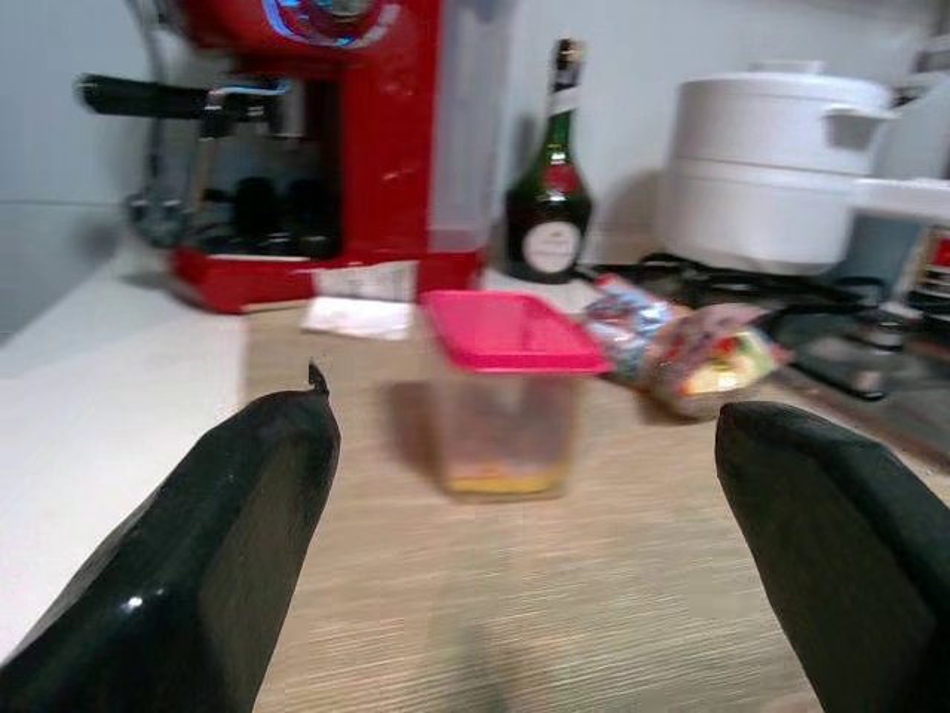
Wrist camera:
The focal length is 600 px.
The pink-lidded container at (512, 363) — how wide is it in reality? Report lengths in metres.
0.059
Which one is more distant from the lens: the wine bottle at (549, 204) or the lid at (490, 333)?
wine bottle
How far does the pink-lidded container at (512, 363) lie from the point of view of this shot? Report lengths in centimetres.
21.9
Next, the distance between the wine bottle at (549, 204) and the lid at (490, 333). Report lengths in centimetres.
40.0
